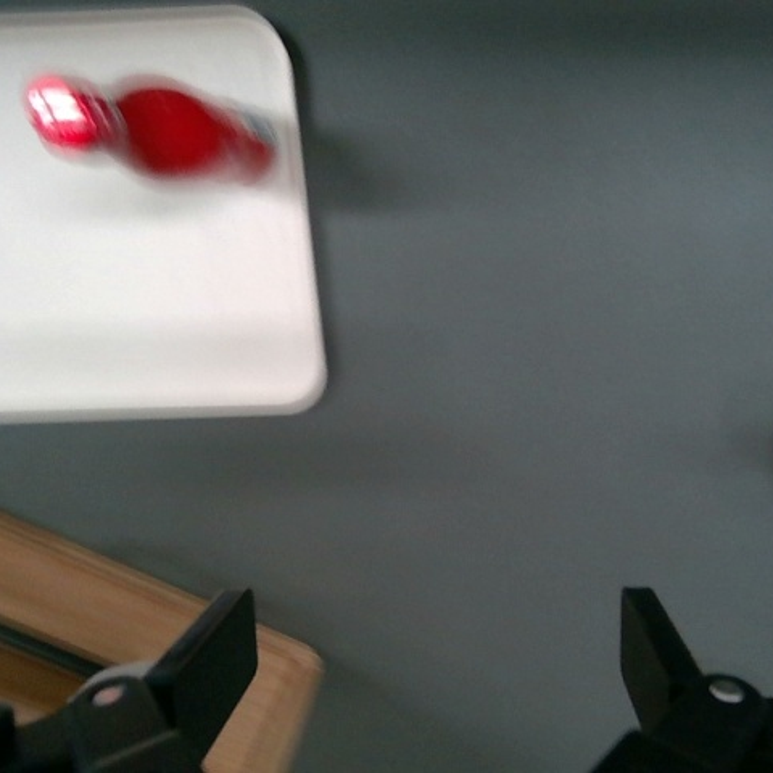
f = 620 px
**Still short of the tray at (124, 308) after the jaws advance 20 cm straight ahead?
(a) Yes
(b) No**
a

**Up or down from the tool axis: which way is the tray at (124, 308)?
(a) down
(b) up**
b

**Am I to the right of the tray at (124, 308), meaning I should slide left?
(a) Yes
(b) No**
a

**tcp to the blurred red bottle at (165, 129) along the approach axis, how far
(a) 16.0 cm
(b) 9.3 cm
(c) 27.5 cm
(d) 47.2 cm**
a

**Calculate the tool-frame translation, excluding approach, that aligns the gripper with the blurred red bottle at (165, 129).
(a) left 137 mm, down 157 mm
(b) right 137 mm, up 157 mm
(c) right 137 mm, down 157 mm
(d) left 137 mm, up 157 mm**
d

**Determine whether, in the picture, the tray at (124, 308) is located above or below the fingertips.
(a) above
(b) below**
a

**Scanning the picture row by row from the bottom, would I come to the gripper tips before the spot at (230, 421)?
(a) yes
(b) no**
a

